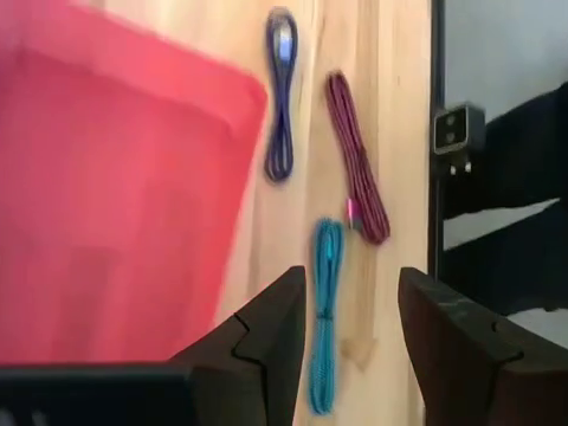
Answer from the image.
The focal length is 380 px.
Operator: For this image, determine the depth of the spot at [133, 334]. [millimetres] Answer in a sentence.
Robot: Relative to the camera, the spot at [133, 334] sits at a depth of 272 millimeters.
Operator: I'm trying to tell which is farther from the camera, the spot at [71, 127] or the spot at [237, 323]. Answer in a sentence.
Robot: Between the spot at [71, 127] and the spot at [237, 323], the greater distance from the camera belongs to the spot at [71, 127].
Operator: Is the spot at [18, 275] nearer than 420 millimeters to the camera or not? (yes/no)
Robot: yes
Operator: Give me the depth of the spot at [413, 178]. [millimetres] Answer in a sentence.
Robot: In this image, the depth of the spot at [413, 178] is roughly 362 millimeters.
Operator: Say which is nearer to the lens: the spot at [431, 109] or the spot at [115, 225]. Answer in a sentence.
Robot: Of the spot at [431, 109] and the spot at [115, 225], the one in front from the camera's view is the spot at [115, 225].
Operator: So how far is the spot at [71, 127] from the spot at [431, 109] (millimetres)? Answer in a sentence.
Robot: The spot at [71, 127] and the spot at [431, 109] sit about 315 millimeters from each other.
